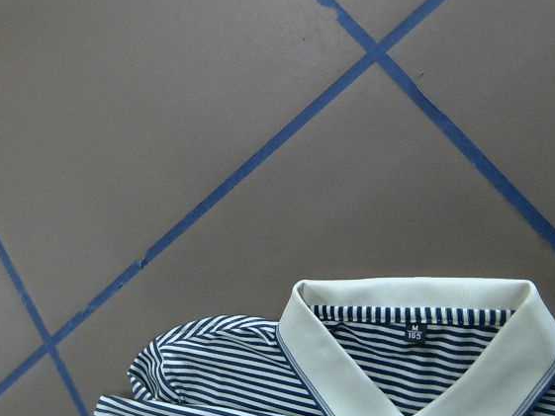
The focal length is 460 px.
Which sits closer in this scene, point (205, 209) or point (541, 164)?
point (541, 164)

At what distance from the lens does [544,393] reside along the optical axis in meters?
0.29

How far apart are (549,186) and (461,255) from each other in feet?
0.24

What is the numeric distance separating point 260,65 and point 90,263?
0.24 metres

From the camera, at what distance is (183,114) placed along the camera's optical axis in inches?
16.04

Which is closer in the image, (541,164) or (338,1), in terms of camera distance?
(541,164)

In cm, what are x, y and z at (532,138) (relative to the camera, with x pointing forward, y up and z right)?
(31.4, 4.7, 17.3)

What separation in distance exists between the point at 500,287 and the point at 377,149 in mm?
127

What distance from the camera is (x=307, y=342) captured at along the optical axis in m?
0.34

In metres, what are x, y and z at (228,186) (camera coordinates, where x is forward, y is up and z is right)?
(0.386, 0.018, -0.042)

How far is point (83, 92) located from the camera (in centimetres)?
44.8

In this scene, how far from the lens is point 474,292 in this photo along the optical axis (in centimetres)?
30.8

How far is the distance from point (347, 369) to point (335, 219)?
10.9cm

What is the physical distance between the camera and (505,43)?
0.33 metres

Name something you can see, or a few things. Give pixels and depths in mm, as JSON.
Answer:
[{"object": "small dark size tag", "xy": [415, 333], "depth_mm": 317}]

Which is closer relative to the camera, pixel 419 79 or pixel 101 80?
pixel 419 79

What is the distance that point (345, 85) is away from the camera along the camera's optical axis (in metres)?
0.36

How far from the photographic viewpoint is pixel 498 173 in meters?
0.32
